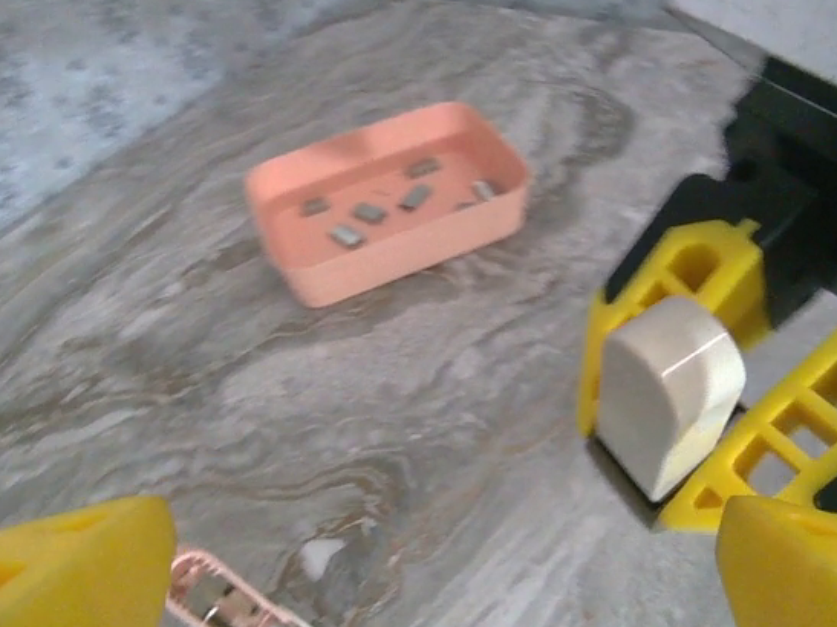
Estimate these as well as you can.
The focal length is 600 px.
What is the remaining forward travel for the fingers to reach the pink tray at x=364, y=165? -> 41.1 centimeters.
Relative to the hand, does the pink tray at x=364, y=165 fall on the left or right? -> Left.
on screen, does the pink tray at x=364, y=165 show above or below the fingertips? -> Above.
